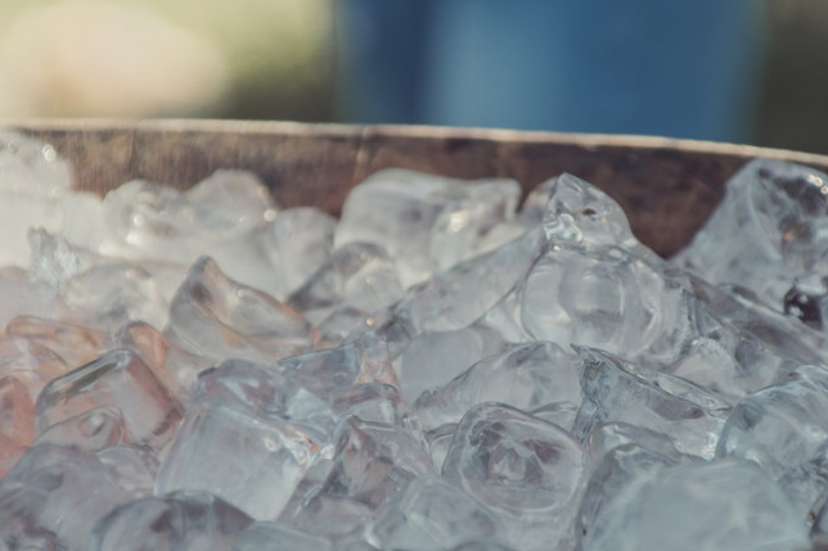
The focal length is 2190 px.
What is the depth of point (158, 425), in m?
0.472
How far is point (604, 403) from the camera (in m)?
0.463
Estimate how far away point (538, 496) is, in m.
0.420
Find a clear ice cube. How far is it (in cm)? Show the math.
Position in the image: (692, 524)
Opposite edges: (581, 546), (802, 511)
Size in the image = √((802 − 581)² + (546 − 511)²) = 224 px
Physical size ≈ 3.7 cm
Depth = focal length × physical size / size in the image = 2190 × 3.7 / 224 = 36.2 cm
